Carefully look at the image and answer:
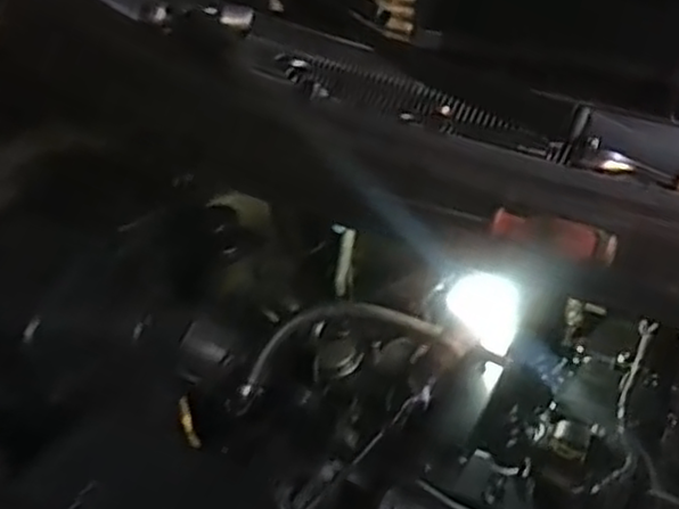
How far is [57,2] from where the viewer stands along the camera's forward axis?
1115 mm

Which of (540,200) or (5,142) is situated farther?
(5,142)

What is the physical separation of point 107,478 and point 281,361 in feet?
1.117

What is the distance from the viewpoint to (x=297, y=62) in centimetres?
83.4

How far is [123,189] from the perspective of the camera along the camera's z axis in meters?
1.233

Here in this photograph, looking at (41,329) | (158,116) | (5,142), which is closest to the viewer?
(41,329)

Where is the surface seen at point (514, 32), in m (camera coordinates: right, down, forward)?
(0.180, -0.228, 0.790)

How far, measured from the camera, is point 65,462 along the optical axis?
2.419ft

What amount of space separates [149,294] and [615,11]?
646mm

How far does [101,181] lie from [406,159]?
0.623 metres

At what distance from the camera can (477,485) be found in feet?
2.495

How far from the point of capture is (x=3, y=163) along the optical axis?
1106 mm

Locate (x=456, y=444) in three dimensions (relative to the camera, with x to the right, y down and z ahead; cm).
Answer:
(11.8, 18.6, 78.3)

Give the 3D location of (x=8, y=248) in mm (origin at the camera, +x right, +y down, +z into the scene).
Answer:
(-417, -10, 1130)

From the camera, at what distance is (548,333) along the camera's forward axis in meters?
0.913

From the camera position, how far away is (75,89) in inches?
45.71

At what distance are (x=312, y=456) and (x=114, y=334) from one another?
305mm

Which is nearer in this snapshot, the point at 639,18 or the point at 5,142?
the point at 639,18

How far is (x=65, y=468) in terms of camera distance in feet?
2.403

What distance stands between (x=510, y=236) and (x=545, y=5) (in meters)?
0.271

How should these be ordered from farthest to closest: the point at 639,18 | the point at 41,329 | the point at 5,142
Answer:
the point at 5,142
the point at 41,329
the point at 639,18

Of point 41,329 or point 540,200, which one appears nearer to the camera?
point 540,200

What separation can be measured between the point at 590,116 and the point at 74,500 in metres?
0.545
